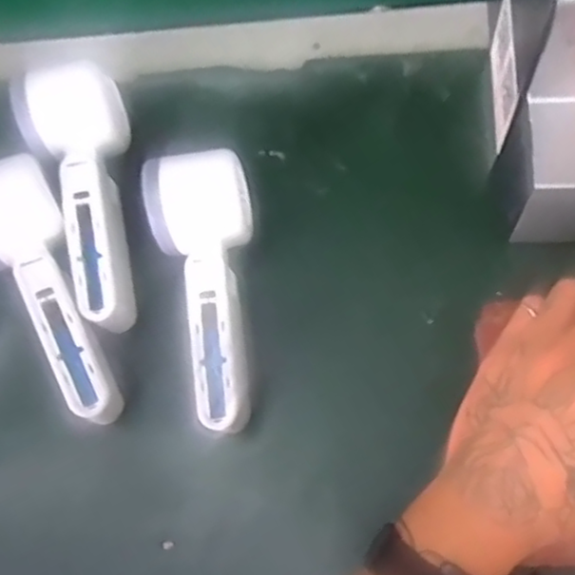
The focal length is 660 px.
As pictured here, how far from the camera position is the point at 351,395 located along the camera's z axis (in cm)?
40.3

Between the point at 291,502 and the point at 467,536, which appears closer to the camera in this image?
the point at 467,536

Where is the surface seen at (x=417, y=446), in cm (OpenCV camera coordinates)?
(7.9, 9.6, 38.8)

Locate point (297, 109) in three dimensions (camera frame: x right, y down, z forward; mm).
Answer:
(8, -116, 452)

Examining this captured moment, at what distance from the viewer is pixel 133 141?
45.8 cm

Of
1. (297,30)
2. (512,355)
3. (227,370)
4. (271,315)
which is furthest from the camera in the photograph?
(297,30)

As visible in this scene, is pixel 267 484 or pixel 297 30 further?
pixel 297 30

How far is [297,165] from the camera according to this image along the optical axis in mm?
446

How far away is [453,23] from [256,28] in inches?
5.33

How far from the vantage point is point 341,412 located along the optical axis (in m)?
0.402

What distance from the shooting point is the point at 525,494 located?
28.6 cm

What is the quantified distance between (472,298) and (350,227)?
9.0 centimetres

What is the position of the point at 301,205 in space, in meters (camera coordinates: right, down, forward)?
(0.010, -0.052, 0.438)

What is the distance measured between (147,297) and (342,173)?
0.148 meters

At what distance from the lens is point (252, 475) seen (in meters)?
0.403

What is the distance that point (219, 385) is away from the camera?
14.50 inches

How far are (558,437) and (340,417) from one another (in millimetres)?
150

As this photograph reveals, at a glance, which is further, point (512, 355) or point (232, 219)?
point (232, 219)

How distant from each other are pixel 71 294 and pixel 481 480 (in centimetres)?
25.0

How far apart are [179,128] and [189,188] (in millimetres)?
80

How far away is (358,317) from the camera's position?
0.412 m

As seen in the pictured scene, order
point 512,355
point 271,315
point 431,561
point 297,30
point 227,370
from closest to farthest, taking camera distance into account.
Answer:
1. point 431,561
2. point 512,355
3. point 227,370
4. point 271,315
5. point 297,30

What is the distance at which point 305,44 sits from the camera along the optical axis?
18.75 inches
